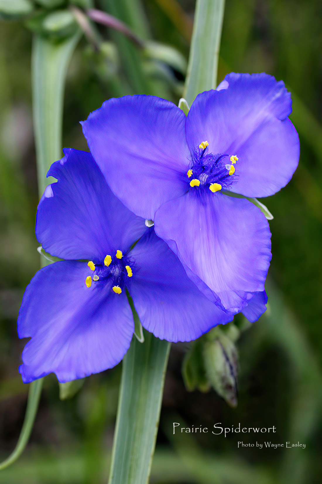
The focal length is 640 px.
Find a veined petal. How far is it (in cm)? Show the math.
Pixel: (140, 150)
Opposite edges: (120, 98), (161, 204)
Apparent size = √((161 - 120)² + (204 - 98)²) = 114 px
True size ≈ 1.9 cm
Distance from the camera = focal length × true size / apparent size = 640 × 1.9 / 114 = 10.7 cm
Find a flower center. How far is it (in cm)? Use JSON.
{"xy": [211, 169], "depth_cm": 11.6}
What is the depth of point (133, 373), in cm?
11.6
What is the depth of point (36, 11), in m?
0.154
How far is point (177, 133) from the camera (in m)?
0.113
